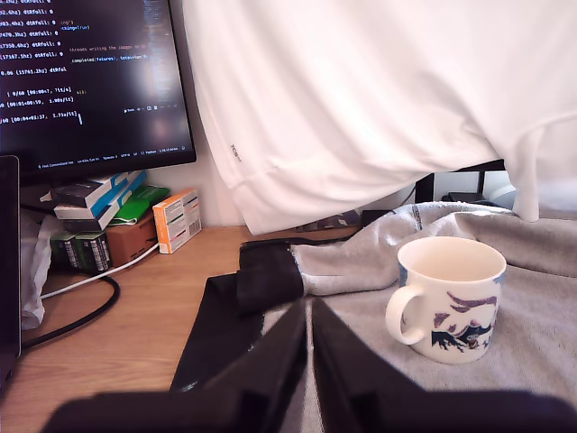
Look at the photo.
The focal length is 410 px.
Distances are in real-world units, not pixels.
Prompt: Could you work out the distance between pixel 239,29 and pixel 42,88? Tell me briefly.
Response: Close to 260mm.

Prompt: Could you work out the distance between pixel 400,169 and pixel 179,344? Tell me briefly.
Response: Close to 319mm.

Prompt: Could you work out the distance between pixel 104,135 and pixel 248,32? Tell me briefly.
Response: Close to 242mm.

Prompt: Pixel 248,32 is how far from the camera? Answer in a sentence.
Response: The camera is 505mm from pixel 248,32.

Prompt: So how far away from us is pixel 42,88 in this picture? Answer in a sentence.
Response: Pixel 42,88 sits about 518mm away.

